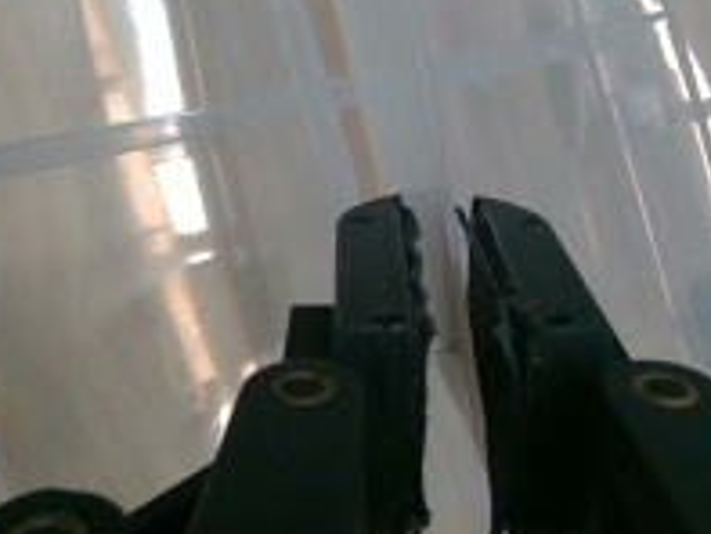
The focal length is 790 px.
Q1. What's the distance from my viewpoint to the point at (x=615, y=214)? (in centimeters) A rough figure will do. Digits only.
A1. 33

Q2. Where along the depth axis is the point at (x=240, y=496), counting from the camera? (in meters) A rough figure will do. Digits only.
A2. 0.06

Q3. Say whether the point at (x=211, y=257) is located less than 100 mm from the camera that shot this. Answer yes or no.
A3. no

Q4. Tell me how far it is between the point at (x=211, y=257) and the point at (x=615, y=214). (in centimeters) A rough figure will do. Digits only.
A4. 17

